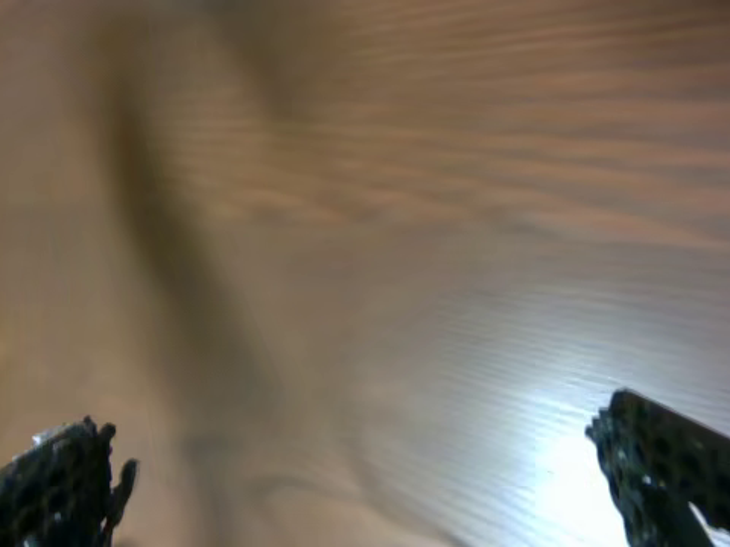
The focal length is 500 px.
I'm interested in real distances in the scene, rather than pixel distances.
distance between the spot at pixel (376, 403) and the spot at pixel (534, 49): 205 mm.
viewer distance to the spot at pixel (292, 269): 328 mm.
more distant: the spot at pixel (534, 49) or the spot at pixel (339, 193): The spot at pixel (339, 193).
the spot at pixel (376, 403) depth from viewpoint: 298 mm.
